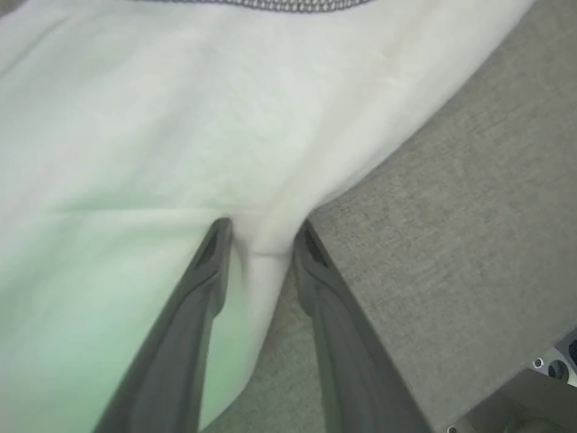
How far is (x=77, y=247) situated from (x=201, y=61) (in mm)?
86

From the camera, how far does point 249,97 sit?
11.2 centimetres

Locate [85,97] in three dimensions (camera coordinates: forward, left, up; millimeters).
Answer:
(102, 78, 46)

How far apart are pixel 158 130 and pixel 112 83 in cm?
2.5

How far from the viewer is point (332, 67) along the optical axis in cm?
10.8

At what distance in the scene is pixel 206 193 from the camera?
10.7cm

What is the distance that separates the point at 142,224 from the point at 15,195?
50mm

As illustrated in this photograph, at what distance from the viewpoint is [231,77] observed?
109 millimetres

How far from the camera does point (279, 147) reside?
11.3 cm

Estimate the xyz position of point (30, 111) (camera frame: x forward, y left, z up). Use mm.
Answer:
(97, 98, 40)

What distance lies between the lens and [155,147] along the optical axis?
0.109m

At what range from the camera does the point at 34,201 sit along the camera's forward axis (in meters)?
0.099

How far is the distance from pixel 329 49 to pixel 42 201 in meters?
0.122

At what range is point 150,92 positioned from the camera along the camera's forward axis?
10.4 centimetres

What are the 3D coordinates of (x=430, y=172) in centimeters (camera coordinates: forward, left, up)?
(11.5, -5.2, 1.7)

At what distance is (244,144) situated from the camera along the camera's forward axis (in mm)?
114

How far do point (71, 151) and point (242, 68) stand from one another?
73 mm
